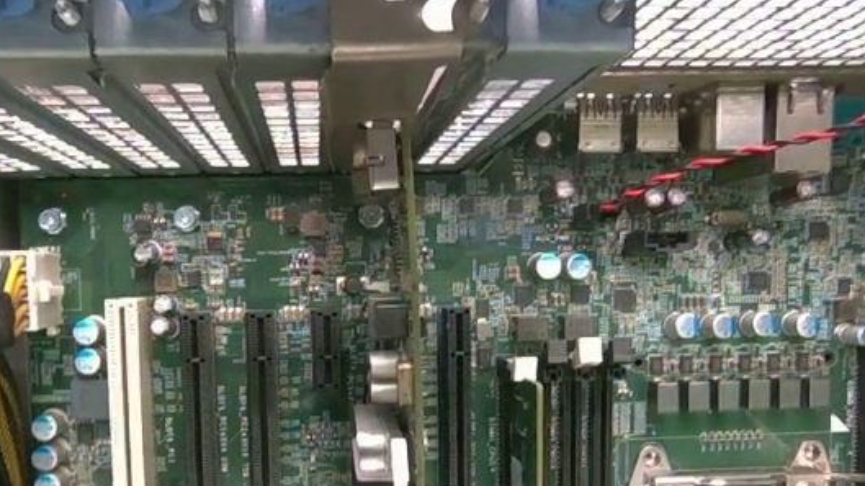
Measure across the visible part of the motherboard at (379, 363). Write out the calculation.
Actual size ≈ 27.6 cm
Edges: (31, 339), (856, 396)
Size in pixels = √((856 - 31)² + (396 - 339)²) = 827 px
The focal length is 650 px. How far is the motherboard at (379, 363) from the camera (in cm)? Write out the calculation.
Depth = focal length · actual size / size in pixels = 650 · 27.6 / 827 = 21.7 cm
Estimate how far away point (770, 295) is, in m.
0.21
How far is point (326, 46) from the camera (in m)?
0.10
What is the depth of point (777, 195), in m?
0.21
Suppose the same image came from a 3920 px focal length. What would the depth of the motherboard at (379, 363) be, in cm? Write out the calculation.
Depth = focal length · actual size / size in pixels = 3920 · 27.6 / 827 = 130.8 cm
